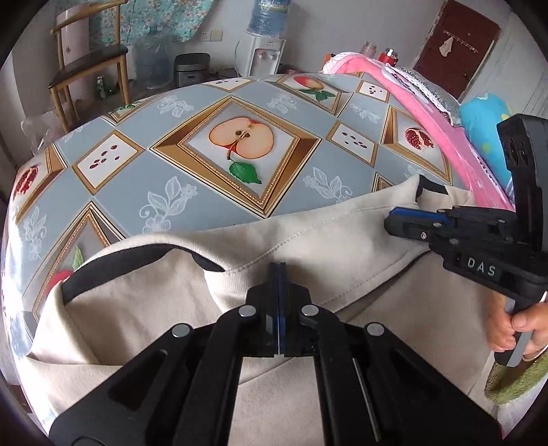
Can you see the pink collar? no
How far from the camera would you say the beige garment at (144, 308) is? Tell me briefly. Roughly 9.9cm from the viewpoint.
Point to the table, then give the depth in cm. (192, 178), 16.3cm
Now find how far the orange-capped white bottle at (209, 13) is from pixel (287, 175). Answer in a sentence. I don't see any orange-capped white bottle in this image.
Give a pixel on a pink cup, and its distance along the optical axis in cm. I can't tell, because I don't see any pink cup.
